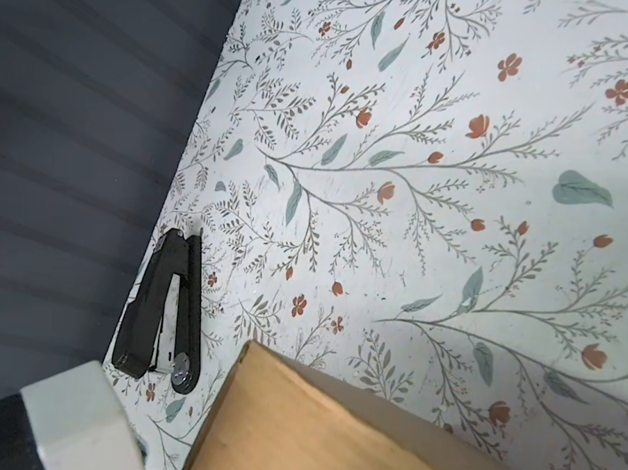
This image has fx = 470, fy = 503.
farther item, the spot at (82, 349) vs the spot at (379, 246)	the spot at (82, 349)
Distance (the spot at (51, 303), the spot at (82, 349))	67mm
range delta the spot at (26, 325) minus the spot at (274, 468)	427mm
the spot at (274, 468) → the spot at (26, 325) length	533mm
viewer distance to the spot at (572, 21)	288mm
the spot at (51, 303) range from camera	557mm
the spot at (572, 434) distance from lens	208mm
